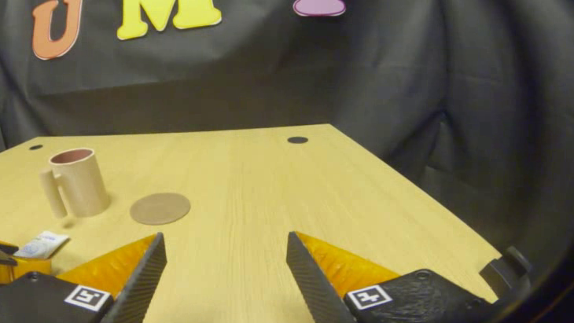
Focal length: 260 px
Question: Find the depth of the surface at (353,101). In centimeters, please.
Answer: about 75.4 cm

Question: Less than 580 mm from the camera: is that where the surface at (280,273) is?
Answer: yes

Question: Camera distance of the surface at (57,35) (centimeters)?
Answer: about 53.7 cm

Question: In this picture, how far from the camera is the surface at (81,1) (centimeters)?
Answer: about 50.5 cm

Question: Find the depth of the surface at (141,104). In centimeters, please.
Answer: about 68.1 cm

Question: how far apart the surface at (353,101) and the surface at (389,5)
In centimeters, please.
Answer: about 39.1 cm

